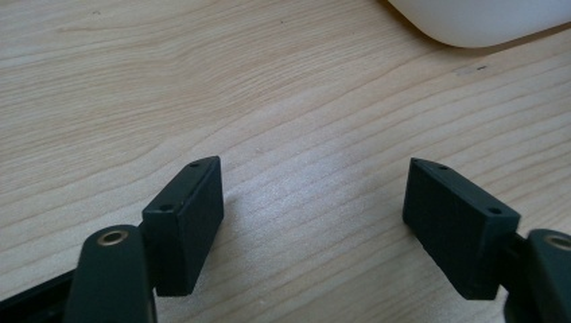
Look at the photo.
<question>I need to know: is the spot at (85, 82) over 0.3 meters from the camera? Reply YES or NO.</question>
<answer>NO</answer>
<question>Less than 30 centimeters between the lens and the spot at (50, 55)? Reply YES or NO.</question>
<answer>YES</answer>
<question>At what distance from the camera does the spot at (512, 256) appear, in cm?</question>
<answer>Roughly 6.1 centimeters</answer>
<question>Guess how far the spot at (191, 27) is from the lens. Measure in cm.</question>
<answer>Roughly 15.6 centimeters</answer>
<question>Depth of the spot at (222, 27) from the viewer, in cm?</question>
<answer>Roughly 15.7 centimeters</answer>
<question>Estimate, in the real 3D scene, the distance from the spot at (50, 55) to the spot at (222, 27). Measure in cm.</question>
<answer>Roughly 8.7 centimeters</answer>
